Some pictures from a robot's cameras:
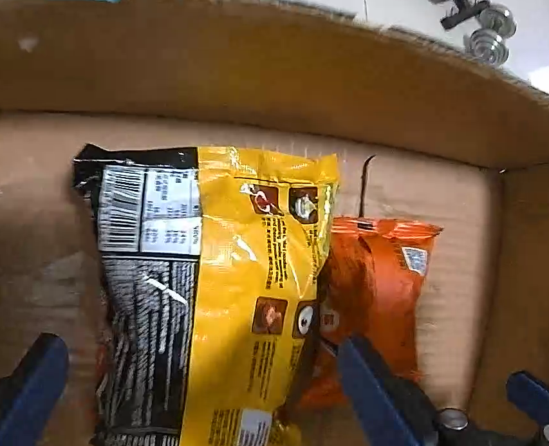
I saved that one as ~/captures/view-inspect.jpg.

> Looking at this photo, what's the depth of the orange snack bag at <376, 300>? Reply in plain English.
Looks like 0.179 m.
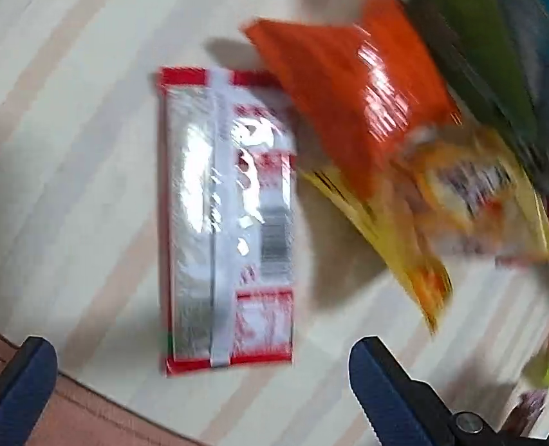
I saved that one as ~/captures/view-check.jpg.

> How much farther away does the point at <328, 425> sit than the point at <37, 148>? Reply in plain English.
The point at <328, 425> sits 0.054 m further back.
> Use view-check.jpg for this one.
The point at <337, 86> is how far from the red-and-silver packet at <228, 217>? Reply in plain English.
About 0.071 m.
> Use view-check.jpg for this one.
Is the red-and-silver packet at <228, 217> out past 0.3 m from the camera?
Nope
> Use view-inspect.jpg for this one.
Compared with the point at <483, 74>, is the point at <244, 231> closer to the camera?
Nope
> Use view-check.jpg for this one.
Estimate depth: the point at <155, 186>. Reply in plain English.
It's roughly 0.156 m from the lens.
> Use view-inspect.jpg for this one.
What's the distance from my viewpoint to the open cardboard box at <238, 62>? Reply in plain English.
Around 0.125 m.
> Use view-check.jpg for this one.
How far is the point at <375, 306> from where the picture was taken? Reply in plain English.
0.193 m from the camera.
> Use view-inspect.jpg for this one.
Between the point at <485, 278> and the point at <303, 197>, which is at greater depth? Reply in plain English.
I think the point at <485, 278>.
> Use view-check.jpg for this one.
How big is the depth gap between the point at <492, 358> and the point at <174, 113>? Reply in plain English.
Around 0.076 m deeper.
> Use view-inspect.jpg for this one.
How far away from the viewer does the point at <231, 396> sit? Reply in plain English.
Maybe 0.160 m.
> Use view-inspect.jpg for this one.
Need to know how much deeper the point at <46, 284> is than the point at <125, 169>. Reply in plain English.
The point at <46, 284> sits 0.023 m further back.
